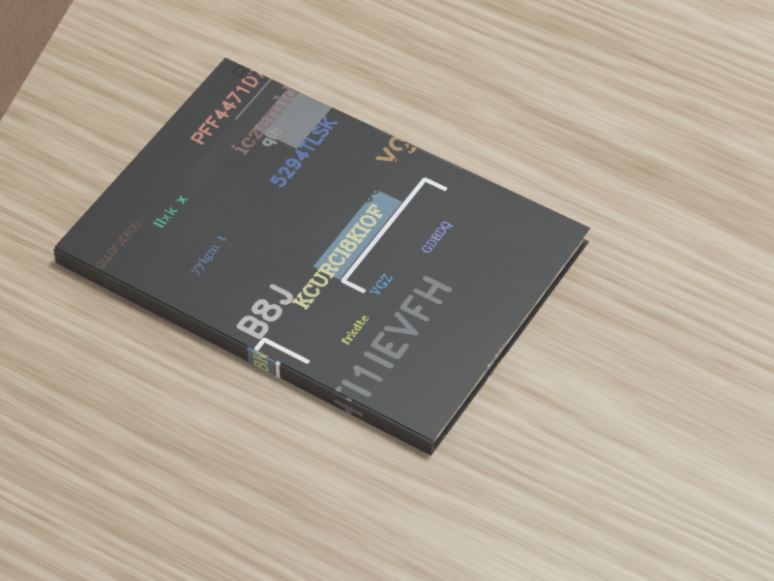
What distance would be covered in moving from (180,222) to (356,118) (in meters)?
0.09

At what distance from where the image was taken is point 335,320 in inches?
40.09

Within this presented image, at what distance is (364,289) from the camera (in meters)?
1.03

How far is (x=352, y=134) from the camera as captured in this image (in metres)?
1.08

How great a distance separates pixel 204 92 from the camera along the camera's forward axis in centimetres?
109.5

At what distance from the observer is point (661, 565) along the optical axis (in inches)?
37.68

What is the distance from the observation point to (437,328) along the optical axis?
3.329ft

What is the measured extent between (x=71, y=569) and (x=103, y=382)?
0.09 meters

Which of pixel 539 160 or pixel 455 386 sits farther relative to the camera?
pixel 539 160

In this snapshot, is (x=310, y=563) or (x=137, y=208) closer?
(x=310, y=563)

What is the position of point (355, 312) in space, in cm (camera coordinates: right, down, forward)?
(-1.3, 0.9, 102.0)

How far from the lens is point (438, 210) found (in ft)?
3.45

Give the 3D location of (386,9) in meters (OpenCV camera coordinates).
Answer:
(0.000, -0.128, 1.139)

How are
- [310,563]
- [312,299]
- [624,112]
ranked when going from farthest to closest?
[624,112] > [312,299] > [310,563]

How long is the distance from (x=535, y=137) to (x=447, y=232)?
73 millimetres

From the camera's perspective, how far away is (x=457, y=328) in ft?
3.33

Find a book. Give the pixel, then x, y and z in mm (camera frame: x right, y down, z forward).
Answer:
(325,252), at (-26, -16, 1040)

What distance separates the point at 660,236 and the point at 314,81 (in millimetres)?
173
